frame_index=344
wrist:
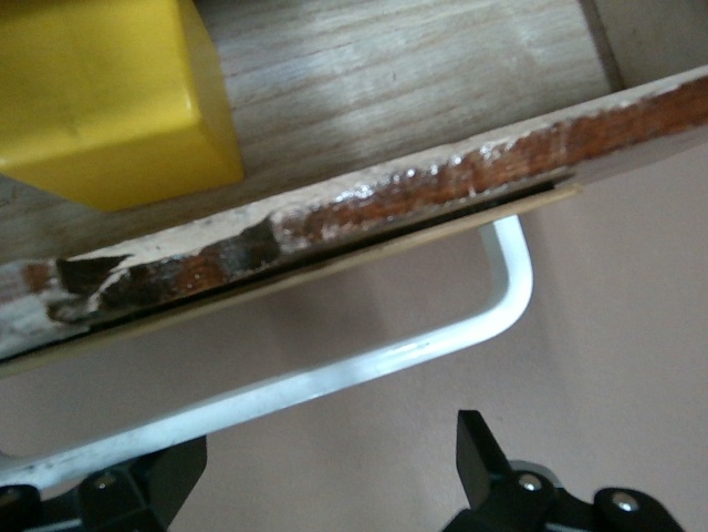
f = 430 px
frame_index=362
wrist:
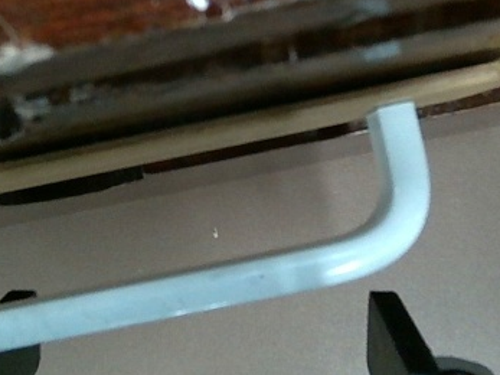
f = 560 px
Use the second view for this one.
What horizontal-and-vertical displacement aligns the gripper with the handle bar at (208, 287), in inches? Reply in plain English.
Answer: Move 0.2 in to the right and 1.4 in up to align with the handle bar at (208, 287).
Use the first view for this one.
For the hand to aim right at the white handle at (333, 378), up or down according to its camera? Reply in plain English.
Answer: Up, in its own frame.
